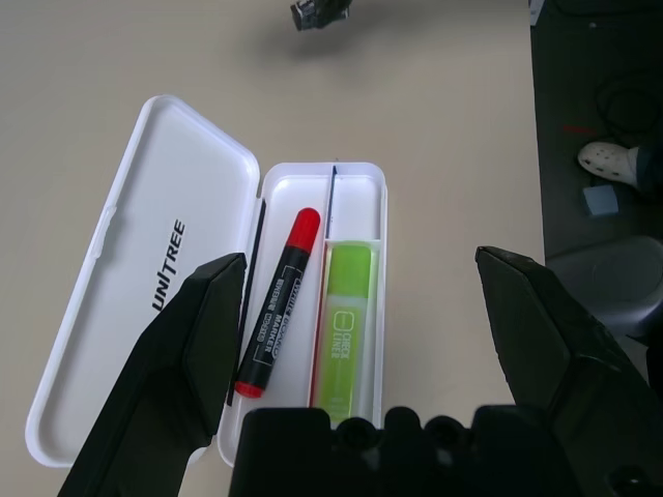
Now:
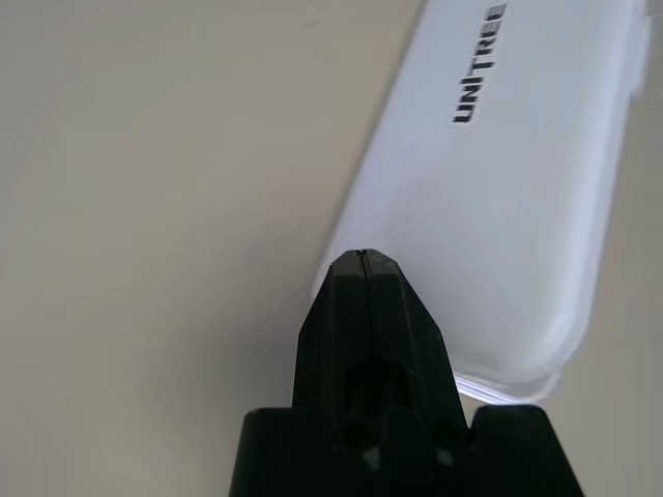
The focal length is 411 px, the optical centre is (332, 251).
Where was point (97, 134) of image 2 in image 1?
[20, 358]
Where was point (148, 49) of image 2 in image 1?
[46, 276]
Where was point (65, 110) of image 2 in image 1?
out of view
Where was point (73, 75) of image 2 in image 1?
out of view
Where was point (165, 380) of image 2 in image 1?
out of view
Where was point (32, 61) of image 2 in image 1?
out of view
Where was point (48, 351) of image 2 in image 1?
out of view
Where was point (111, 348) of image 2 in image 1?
out of view
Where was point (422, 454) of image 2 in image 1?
on the gripper
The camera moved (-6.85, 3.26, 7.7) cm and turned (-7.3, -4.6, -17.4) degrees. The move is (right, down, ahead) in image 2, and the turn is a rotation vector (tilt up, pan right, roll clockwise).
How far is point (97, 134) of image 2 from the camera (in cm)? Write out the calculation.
Match in image 1: (20, 358)
Lens distortion: small
With the camera's turn undone = (20, 358) rotated by (7.3, 4.6, 17.4) degrees = (63, 214)
Shift in y = 214 - 134 = 80 px
Pixels from centre = 214 - 251 = -37 px
Depth = (focal length * move down - pixels from centre * move ahead) / shift = (411 * 3.26 - (-37) * 7.7) / 80 = (1339.86 - (-284.9)) / 80 = 1624.76 / 80 = 20.3 cm
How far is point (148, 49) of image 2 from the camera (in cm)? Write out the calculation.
Match in image 1: (46, 276)
Lens distortion: small
With the camera's turn undone = (46, 276) rotated by (7.3, 4.6, 17.4) degrees = (102, 146)
Shift in y = 146 - 49 = 97 px
Pixels from centre = 146 - 251 = -105 px
Depth = (focal length * move down - pixels from centre * move ahead) / shift = (411 * 3.26 - (-105) * 7.7) / 97 = (1339.86 - (-808.5)) / 97 = 2148.36 / 97 = 22.1 cm
